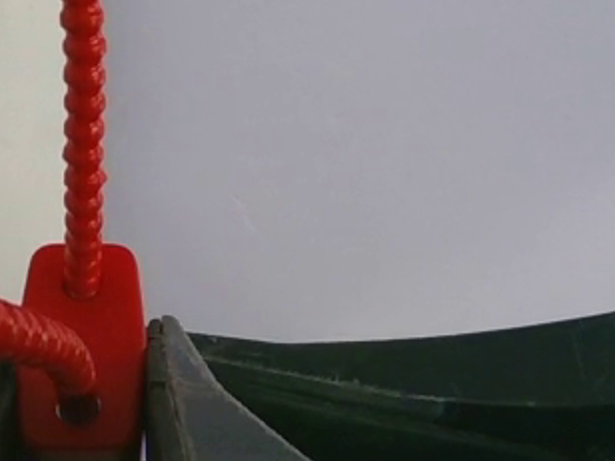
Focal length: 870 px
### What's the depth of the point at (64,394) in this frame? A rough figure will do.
4 in.

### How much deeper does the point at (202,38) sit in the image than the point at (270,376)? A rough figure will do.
24 in.

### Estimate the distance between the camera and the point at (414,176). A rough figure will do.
31 in.

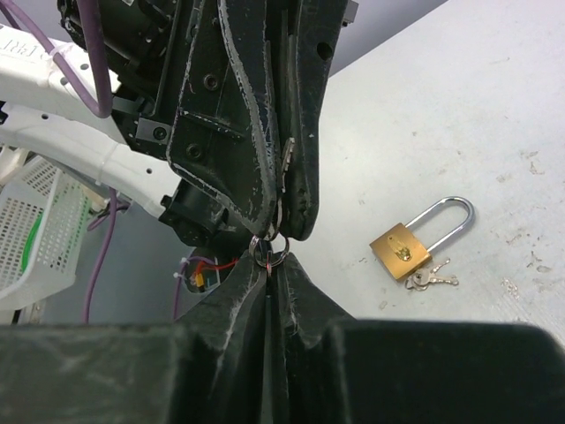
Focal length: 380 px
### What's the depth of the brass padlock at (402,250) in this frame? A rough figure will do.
17 in.

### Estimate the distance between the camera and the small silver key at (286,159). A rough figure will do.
5 in.

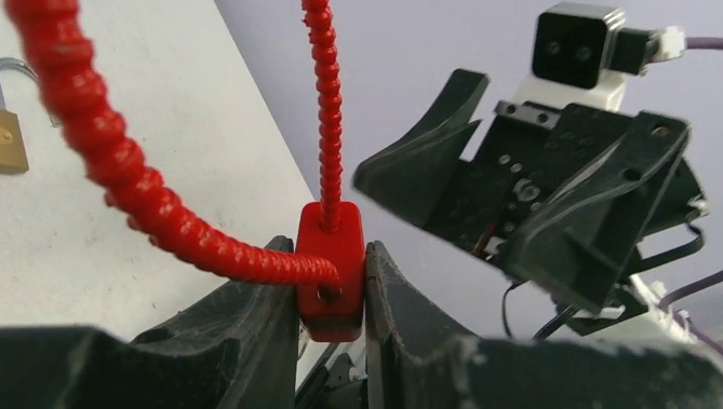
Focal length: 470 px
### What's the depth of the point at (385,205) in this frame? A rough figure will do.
9 in.

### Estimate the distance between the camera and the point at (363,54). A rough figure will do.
31 in.

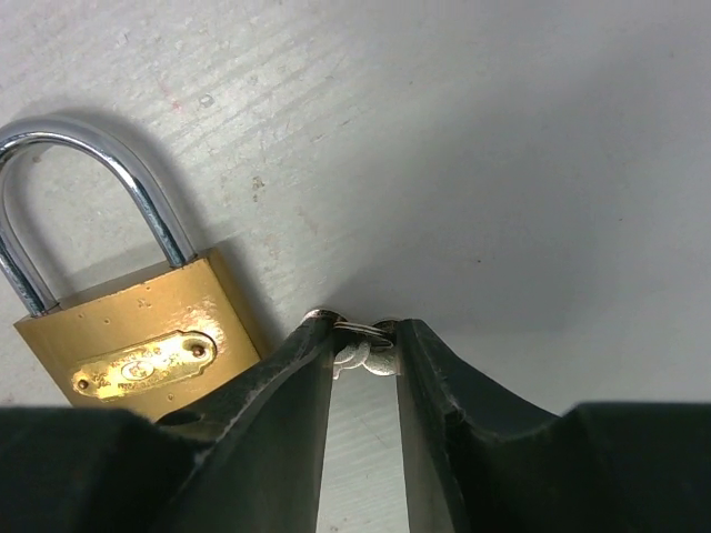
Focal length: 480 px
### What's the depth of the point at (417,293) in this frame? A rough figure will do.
6 in.

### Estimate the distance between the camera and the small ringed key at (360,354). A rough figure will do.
6 in.

